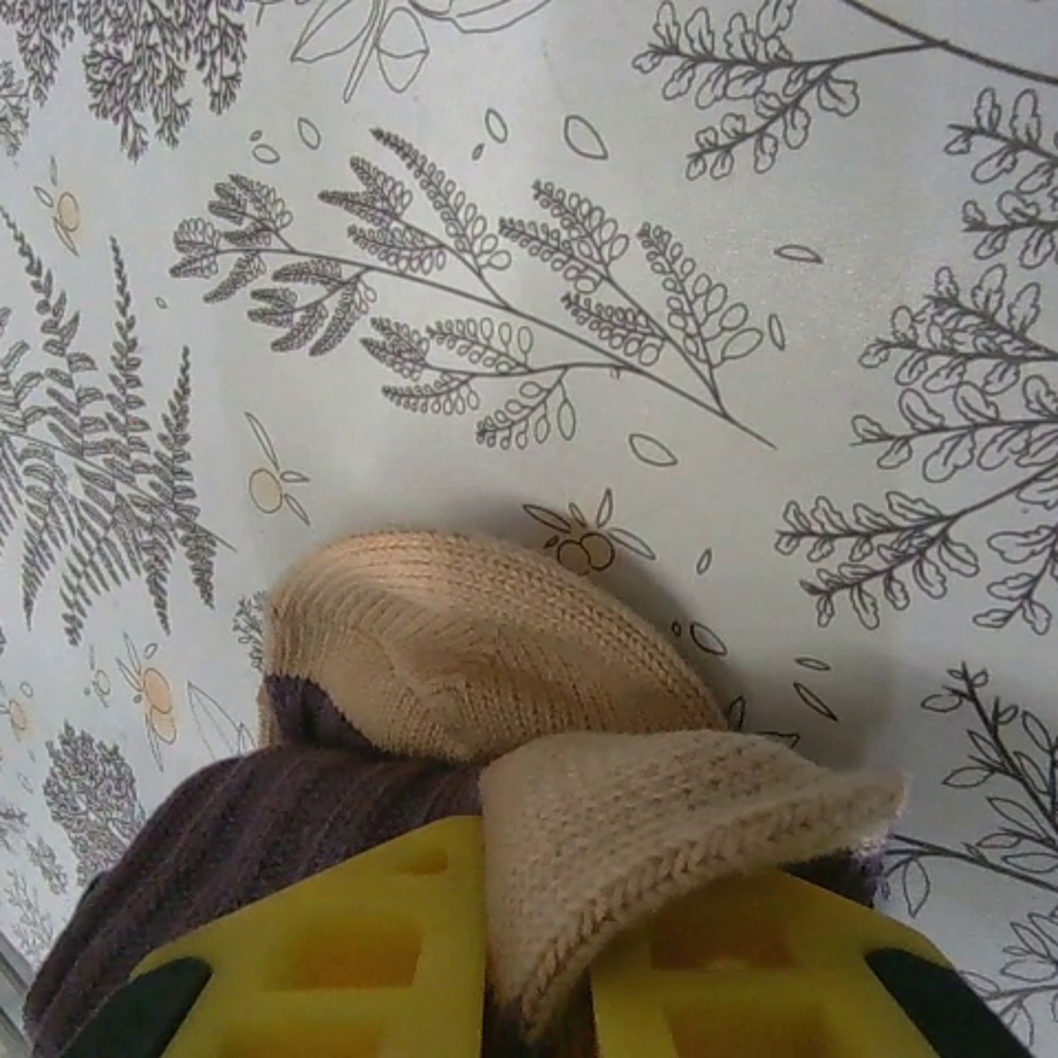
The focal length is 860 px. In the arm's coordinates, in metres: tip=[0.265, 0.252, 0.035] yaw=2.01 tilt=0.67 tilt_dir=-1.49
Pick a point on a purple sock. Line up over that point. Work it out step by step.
Purple sock: pixel (450, 651)
Going straight down, the gripper lands at: (648, 763)
Error right in the image ≈ -0.020 m
Error up in the image ≈ 0.017 m
Image right, in the arm's axes = (cos(yaw), sin(yaw)) = (cos(2.01), sin(2.01)) = (-0.425, 0.905)
Image up, in the arm's axes = (-sin(yaw), cos(yaw)) = (-0.905, -0.425)
Move = error right · image right + error up · image up = -0.020 · (-0.425, 0.905) + 0.017 · (-0.905, -0.425) = (-0.007, -0.025) m
New position = tip + move = (0.265, 0.252) + (-0.007, -0.025) = (0.258, 0.227) m
Distance to move = √((-0.007)² + (-0.025)²) = 0.026 m
Lined up before the move (within 0.02 m)? 0.026 ≥ 0.02, so no
